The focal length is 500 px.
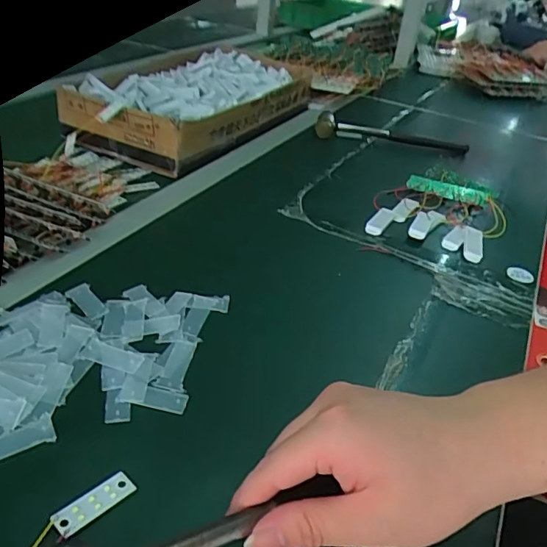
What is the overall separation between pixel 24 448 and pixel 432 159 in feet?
2.377

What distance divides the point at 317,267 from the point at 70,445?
0.295m

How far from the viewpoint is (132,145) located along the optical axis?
66.0cm

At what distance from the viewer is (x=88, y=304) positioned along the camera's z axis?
16.62 inches

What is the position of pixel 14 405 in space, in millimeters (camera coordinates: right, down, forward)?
(-169, 86, 324)

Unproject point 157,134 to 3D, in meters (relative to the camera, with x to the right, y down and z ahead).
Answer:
(-0.147, -0.176, 0.630)

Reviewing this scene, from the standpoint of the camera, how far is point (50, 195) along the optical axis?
0.541m

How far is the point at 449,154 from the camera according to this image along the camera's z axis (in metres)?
0.822

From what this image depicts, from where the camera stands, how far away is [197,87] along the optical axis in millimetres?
796

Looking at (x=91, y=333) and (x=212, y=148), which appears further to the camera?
(x=212, y=148)

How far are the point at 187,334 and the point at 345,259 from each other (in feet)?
0.669

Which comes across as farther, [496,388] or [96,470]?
[96,470]

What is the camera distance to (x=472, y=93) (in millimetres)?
1144

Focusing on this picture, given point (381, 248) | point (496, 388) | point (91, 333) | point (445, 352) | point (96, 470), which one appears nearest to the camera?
point (496, 388)

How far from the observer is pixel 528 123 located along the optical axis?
103.0 centimetres

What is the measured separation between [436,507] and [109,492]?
0.187m

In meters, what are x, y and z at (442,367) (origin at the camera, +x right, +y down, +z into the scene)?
(0.142, 0.079, 0.416)

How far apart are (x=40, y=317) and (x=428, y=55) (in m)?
1.286

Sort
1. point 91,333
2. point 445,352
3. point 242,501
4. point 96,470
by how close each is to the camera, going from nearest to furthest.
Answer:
1. point 242,501
2. point 96,470
3. point 91,333
4. point 445,352

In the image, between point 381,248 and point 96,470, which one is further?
point 381,248

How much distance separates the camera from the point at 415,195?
663 millimetres

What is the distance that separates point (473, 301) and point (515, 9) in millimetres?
1942

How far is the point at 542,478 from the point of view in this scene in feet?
0.771
